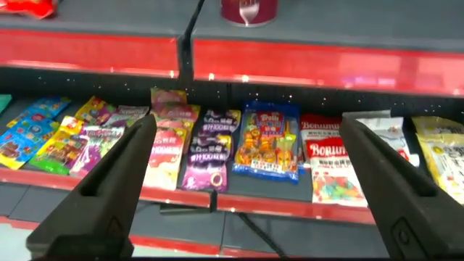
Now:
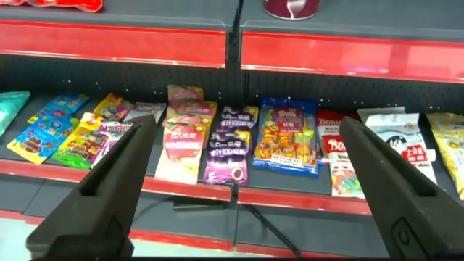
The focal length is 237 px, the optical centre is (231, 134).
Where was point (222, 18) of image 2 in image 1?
[174, 25]
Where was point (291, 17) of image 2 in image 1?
[245, 24]
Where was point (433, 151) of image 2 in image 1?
[416, 156]
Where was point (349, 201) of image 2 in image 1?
[329, 208]
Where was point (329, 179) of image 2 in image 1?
[310, 185]
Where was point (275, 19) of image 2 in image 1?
[229, 27]
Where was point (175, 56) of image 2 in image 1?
[131, 65]
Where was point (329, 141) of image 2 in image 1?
[311, 146]
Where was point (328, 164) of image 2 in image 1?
[310, 169]
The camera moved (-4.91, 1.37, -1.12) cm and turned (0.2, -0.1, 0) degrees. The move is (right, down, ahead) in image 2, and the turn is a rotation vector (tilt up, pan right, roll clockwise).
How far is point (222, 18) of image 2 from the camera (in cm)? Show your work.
Match in image 1: (174, 25)
Lens distortion: small
Corrected for the turn = (174, 25) rotated by (-0.2, 0.1, 0) degrees = (175, 26)
Parallax in x = 175 − 222 = -47 px
Pixels from centre = 175 − 231 = -56 px
Depth = (focal length × move right − pixels from centre × move ahead) / parallax = (237 × (-4.91) − (-56) × (-1.12)) / (-47) = (-1163.67 − 62.72) / (-47) = -1226.39 / (-47) = 26.1 cm
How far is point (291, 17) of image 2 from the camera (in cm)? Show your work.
Match in image 1: (245, 24)
Lens distortion: small
Corrected for the turn = (245, 24) rotated by (-0.2, 0.1, 0) degrees = (245, 25)
Parallax in x = 245 − 291 = -46 px
Pixels from centre = 245 − 231 = 14 px
Depth = (focal length × move right − pixels from centre × move ahead) / parallax = (237 × (-4.91) − 14 × (-1.12)) / (-46) = (-1163.67 − (-15.68)) / (-46) = -1147.99 / (-46) = 25.0 cm
